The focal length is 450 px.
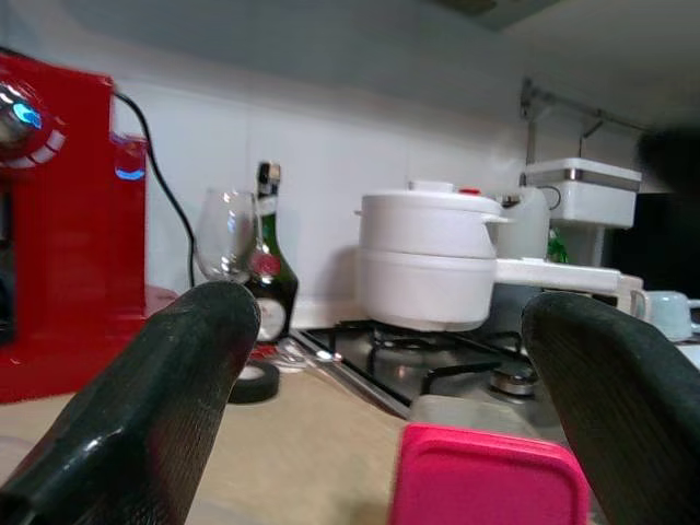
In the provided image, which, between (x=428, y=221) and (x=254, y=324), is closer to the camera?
(x=254, y=324)

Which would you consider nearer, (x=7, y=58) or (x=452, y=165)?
(x=7, y=58)

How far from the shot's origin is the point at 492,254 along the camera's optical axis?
1.964ft

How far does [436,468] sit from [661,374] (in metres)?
0.117

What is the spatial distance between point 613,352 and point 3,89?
1.471ft

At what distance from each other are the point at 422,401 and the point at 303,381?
27.3 centimetres

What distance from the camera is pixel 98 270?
0.402 m

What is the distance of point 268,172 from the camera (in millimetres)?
593

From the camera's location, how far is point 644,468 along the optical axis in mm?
63

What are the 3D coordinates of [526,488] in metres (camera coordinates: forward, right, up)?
(0.158, 0.062, -0.080)

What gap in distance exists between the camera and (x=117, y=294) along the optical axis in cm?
41.9

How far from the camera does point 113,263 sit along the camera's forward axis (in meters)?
0.414

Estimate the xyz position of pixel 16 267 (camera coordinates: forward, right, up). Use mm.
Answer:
(380, -291, -3)

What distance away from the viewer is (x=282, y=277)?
599 millimetres

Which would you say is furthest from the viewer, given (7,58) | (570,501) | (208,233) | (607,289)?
(607,289)

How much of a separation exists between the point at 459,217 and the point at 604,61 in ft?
2.401

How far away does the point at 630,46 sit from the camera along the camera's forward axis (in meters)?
0.927
